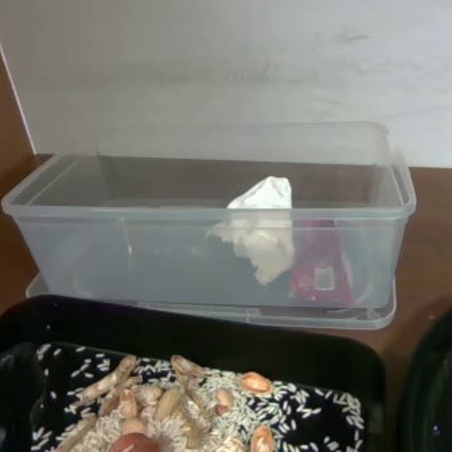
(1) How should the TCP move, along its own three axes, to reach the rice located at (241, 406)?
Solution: Left by 1.1 centimetres, then down by 17.0 centimetres, then forward by 13.0 centimetres
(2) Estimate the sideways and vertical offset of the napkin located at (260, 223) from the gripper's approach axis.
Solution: Right by 0.1 centimetres, then down by 6.8 centimetres
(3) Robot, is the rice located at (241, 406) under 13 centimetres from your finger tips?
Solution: No
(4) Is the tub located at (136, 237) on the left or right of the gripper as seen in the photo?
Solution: Left
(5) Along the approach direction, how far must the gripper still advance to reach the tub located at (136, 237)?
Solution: 19.3 centimetres
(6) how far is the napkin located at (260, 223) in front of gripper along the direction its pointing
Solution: 19.4 centimetres
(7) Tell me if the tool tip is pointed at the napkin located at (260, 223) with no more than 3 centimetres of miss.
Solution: No
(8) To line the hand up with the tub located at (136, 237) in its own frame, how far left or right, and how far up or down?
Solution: Left by 8.4 centimetres, then down by 7.8 centimetres
